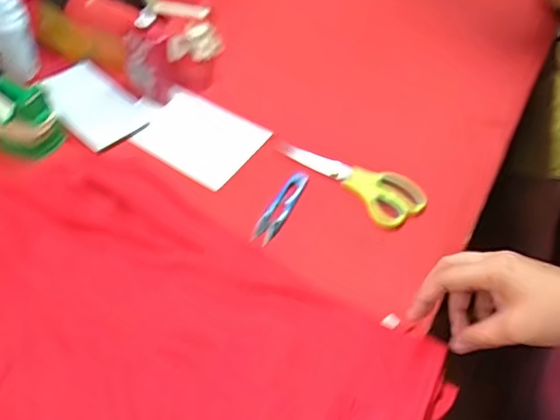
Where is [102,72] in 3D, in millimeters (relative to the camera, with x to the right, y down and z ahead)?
(-227, -175, 701)

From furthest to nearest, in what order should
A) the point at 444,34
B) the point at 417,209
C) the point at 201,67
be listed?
the point at 444,34, the point at 201,67, the point at 417,209

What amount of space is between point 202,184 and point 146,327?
198 mm

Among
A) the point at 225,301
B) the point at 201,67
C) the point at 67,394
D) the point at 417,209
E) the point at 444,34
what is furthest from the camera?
the point at 444,34

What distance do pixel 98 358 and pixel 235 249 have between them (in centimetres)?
17.3

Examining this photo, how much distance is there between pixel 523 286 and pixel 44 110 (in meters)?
0.52

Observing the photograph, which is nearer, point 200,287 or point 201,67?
point 200,287

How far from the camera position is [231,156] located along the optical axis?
65.8cm

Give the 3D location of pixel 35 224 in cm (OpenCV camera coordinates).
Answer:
(-24.5, 1.4, 54.9)

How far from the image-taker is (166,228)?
0.57m

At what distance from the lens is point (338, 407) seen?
1.521 ft

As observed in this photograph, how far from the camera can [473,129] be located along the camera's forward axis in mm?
833

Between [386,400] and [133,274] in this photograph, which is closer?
[386,400]

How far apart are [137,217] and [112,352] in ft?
0.47

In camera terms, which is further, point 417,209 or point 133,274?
point 417,209

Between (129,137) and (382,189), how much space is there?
310 millimetres

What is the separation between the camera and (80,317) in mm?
499

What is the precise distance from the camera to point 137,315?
1.658ft

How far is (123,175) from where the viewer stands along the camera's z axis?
0.60 m

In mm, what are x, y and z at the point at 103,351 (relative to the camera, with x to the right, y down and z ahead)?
(-156, 125, 484)

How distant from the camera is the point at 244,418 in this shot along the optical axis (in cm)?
45.5

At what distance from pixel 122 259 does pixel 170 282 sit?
0.05m

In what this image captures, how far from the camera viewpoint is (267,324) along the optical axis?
51.0 centimetres
